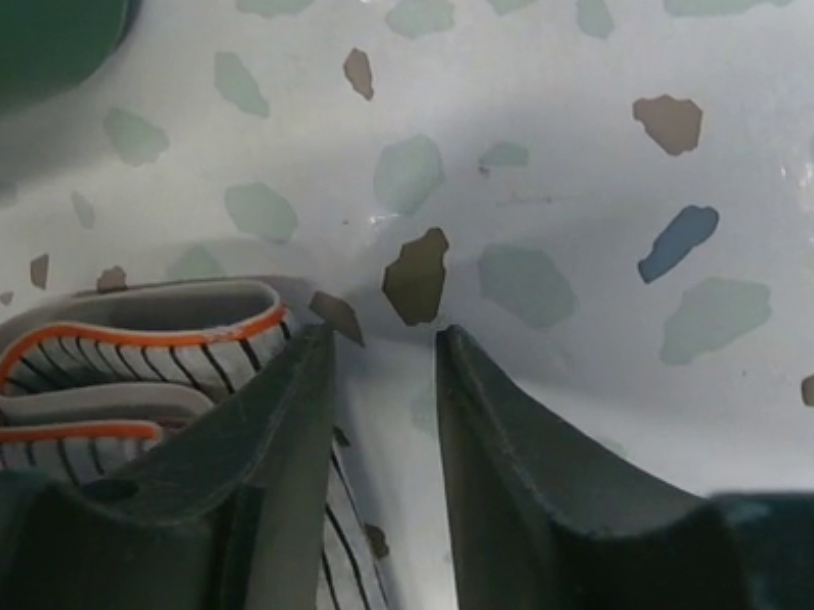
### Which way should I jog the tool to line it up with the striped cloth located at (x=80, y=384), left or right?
Left, that's it.

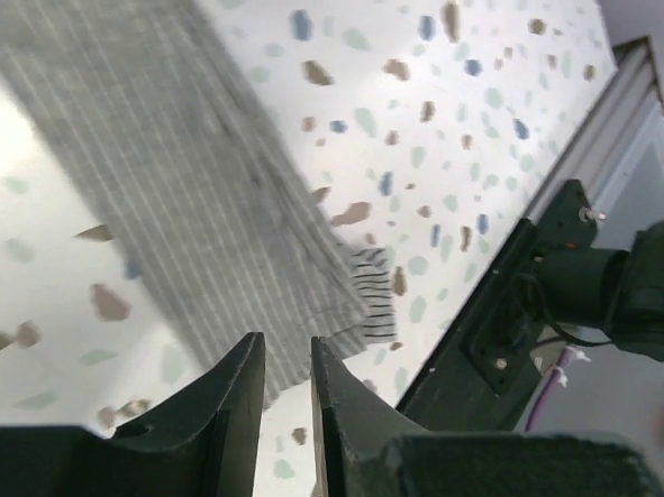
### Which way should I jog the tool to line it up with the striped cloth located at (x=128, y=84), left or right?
Left, that's it.

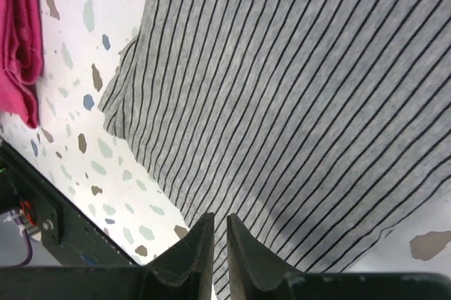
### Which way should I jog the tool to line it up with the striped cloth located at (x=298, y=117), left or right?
Right, that's it.

